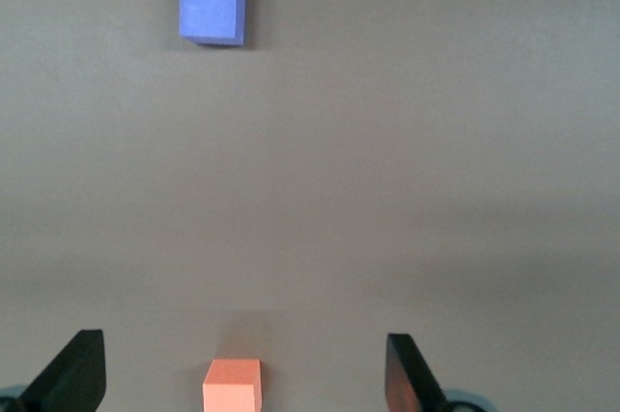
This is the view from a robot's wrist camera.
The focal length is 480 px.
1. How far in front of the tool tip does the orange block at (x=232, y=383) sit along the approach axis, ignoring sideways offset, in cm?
The orange block at (x=232, y=383): 36.6 cm.
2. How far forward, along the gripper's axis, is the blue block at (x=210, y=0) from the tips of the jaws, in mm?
353 mm ahead.
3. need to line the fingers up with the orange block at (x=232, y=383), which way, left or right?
It's left for the orange block at (x=232, y=383).
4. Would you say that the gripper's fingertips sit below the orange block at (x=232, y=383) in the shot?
No.
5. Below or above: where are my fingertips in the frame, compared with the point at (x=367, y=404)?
In the frame, the fingertips are above the point at (x=367, y=404).
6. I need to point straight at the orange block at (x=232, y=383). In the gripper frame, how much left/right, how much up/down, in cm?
It's 4.2 cm left and 23.4 cm down.
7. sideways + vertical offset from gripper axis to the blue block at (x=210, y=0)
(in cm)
You'd move 5.8 cm left and 19.3 cm up.
